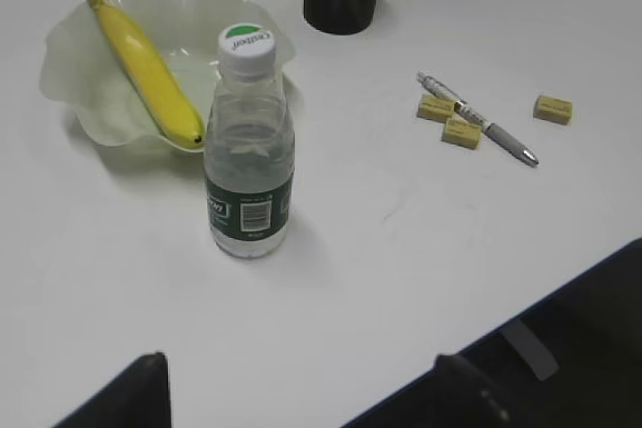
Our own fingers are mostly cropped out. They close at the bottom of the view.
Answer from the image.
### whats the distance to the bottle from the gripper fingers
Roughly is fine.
approximately 23 cm

